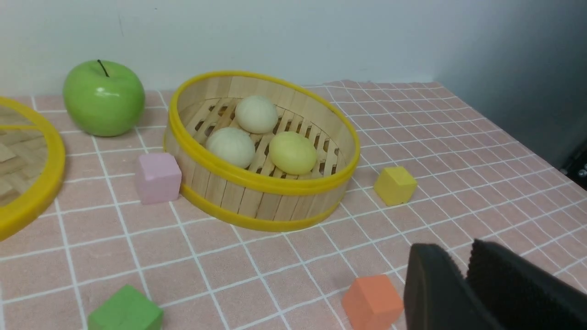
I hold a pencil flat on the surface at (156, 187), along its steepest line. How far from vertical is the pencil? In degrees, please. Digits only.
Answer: 1
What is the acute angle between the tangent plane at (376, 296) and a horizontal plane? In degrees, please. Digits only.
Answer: 1
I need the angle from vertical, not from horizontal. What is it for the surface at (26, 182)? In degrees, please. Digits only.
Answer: 75
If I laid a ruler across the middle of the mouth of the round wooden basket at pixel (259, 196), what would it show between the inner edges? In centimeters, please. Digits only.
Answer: 21.4
